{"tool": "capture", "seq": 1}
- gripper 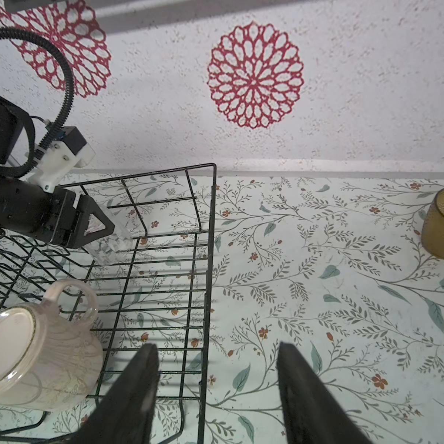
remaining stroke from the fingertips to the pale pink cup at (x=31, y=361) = 90 millimeters
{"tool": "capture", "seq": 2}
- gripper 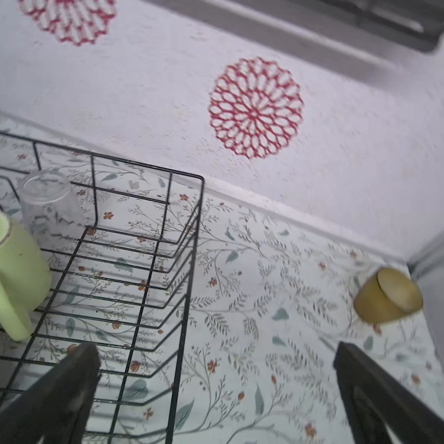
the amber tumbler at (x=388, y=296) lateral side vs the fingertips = Right
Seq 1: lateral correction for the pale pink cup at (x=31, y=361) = Left: 174 millimeters
